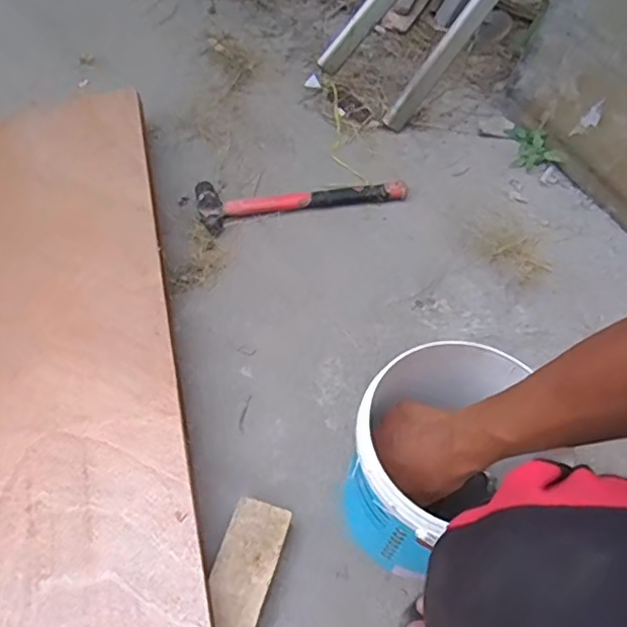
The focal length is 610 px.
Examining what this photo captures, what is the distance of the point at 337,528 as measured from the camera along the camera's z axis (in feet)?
2.011

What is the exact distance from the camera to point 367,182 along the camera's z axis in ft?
3.064

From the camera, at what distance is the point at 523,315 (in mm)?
792

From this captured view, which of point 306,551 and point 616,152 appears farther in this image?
point 616,152

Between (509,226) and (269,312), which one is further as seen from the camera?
(509,226)

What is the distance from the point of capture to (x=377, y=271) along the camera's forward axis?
2.732 feet

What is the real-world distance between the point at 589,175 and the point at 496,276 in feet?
0.841

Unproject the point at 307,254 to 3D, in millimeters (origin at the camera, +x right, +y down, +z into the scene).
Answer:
(-8, -81, 840)

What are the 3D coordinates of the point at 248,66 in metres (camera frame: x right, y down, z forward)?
(-0.111, -0.417, 1.046)

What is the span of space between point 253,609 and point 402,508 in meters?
0.191

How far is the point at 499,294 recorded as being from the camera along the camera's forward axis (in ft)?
2.638

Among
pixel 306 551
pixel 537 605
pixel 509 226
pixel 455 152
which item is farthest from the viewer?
pixel 455 152

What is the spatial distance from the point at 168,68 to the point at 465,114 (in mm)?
503

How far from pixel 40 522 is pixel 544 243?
0.718 metres

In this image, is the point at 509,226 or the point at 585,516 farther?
the point at 509,226

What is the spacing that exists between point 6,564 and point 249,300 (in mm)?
401

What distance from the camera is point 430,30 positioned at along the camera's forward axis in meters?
1.165

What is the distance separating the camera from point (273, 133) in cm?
96.8

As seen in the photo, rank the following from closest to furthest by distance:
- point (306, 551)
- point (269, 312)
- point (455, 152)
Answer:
1. point (306, 551)
2. point (269, 312)
3. point (455, 152)

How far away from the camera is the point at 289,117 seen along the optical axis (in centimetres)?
98.7

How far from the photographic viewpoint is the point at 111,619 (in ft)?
1.672

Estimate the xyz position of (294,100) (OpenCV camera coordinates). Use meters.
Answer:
(-0.031, -0.346, 1.009)
